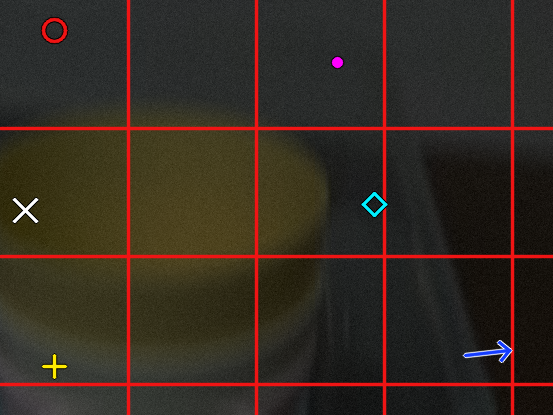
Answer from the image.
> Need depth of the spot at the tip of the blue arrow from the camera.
413 mm
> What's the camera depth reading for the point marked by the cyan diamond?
316 mm
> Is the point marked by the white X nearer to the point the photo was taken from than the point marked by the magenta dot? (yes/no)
yes
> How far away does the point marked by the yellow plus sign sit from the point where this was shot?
170 mm
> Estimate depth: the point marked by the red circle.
377 mm
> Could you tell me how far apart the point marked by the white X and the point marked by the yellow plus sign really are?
41 mm
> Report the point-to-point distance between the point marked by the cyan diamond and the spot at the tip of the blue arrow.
143 mm
